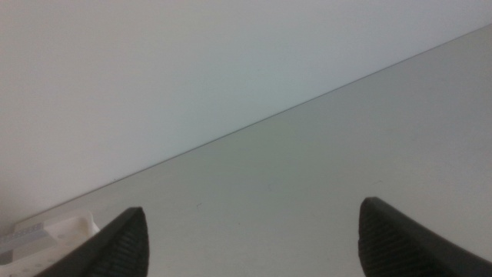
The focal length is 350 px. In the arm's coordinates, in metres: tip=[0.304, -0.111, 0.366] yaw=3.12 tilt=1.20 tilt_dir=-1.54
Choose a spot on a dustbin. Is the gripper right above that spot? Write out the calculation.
Dustbin: pixel (46, 235)
Where the gripper would land: below the image
Gap right in the image: about -0.278 m
Gap up in the image: about 0.163 m
Image right, in the arm's axes = (cos(yaw), sin(yaw)) = (cos(3.12), sin(3.12)) = (-1.000, 0.022)
Image up, in the arm's axes = (-sin(yaw), cos(yaw)) = (-0.022, -1.000)
Move = gap right * image right + gap up * image up = -0.278 * (-1.000, 0.022) + 0.163 * (-0.022, -1.000) = (0.274, -0.169) m
New position = tip + move = (0.304, -0.111) + (0.274, -0.169) = (0.578, -0.280) m
Distance to move = sqrt(0.274^2 + (-0.169)^2) = 0.322 m
Lined up (within 0.02 m)? 0.322 >= 0.02, so no
